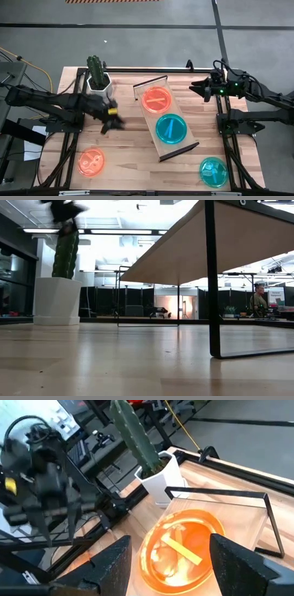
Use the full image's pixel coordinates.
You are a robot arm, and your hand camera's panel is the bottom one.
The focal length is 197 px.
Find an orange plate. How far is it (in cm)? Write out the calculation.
Position in the image: (197, 538)
Edges: (166, 593), (193, 509)
Apparent size = sqrt((193 - 166)**2 + (593 - 509)**2) = 88 px
Physical size ~ 15.5 cm
Depth = focal length * physical size / apparent size = 197 * 15.5 / 88 = 34.7 cm
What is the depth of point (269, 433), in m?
2.029
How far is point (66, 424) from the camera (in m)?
2.996
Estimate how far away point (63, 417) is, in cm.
293.5
